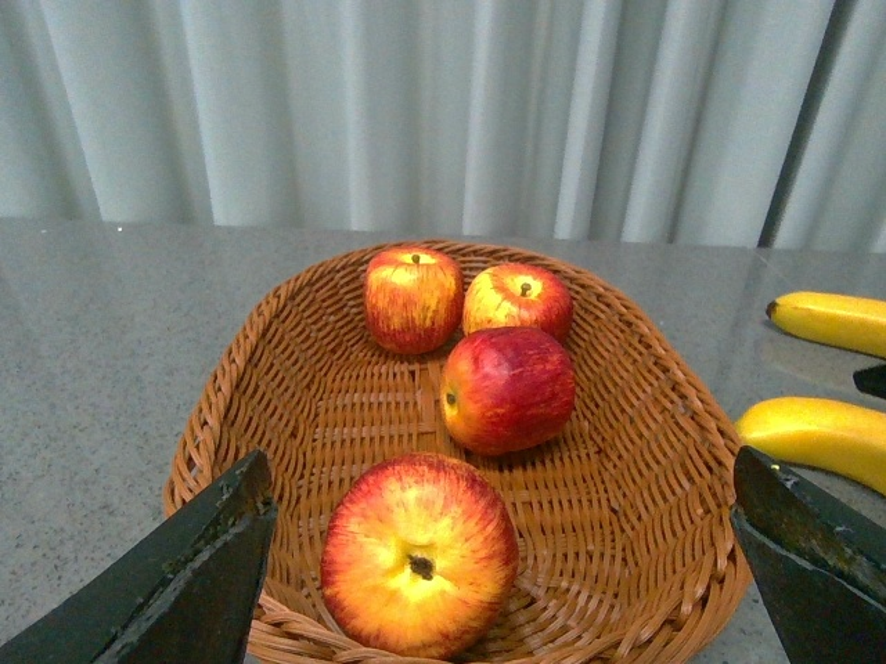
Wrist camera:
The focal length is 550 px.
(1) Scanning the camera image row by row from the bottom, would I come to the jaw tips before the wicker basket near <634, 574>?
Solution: No.
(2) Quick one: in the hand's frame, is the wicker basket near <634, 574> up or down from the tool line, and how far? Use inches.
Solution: You'd move 5.3 inches down.
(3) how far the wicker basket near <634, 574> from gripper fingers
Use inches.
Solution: 6.7 inches away.
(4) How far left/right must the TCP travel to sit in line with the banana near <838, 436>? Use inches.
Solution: Probably 8.4 inches right.
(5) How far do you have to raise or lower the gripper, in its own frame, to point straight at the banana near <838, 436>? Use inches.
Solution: Shift 5.1 inches down.
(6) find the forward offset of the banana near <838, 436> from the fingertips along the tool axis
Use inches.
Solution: I'd say 6.3 inches.
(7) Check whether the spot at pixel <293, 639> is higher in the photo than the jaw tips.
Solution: No.
